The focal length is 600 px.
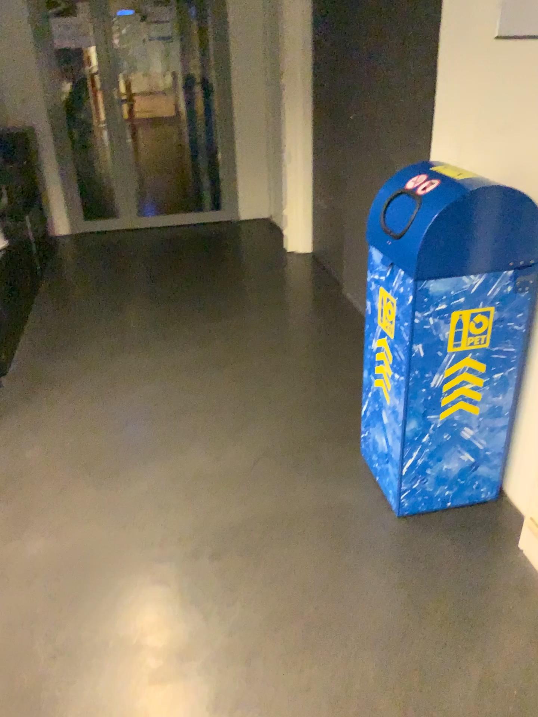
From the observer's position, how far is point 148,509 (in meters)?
2.08

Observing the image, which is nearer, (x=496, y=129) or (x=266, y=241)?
(x=496, y=129)

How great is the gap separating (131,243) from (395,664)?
4.10 metres

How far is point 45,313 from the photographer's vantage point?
368 centimetres

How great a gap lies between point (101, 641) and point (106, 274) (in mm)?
3080

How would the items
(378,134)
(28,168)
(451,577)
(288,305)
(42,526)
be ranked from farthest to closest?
(28,168) → (288,305) → (378,134) → (42,526) → (451,577)

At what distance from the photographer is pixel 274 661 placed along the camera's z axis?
1551mm

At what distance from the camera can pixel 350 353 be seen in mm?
3045

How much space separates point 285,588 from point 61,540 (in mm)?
762

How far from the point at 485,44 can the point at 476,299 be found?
796 millimetres

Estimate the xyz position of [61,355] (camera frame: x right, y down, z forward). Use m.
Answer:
(-1.09, 0.03, 3.16)

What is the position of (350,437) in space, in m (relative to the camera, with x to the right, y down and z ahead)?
(0.34, 0.35, 2.45)

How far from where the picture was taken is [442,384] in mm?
1780

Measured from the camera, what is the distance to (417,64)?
92.4 inches

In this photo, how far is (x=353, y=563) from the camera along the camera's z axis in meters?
1.83

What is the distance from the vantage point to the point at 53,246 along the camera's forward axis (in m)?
4.88

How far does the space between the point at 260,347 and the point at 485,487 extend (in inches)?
58.0

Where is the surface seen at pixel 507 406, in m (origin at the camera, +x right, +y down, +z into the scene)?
(0.75, 0.17, 1.86)

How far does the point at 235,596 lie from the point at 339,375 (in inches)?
53.2

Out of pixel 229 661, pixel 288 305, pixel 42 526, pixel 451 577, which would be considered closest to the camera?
pixel 229 661

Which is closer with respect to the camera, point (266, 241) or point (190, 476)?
point (190, 476)

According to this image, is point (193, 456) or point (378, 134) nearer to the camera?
point (193, 456)

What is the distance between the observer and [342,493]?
2.13 metres
